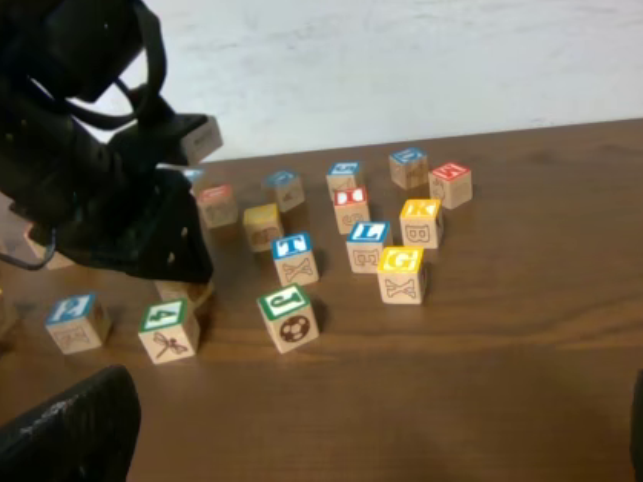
Prompt: What's the camera's distance to point (496, 34)? A rough figure will do.
Response: ~52cm.

Prompt: What's the camera's distance to point (224, 46)? A rough figure will do.
Response: ~58cm.

Prompt: What's the camera's distance to point (111, 68)? A rough figure will do.
Response: ~28cm.

Prompt: What's the camera's distance to point (161, 143)? A rough figure will do.
Response: ~34cm.

Prompt: What's the camera's distance to point (89, 464)? A rough figure will do.
Response: ~9cm.

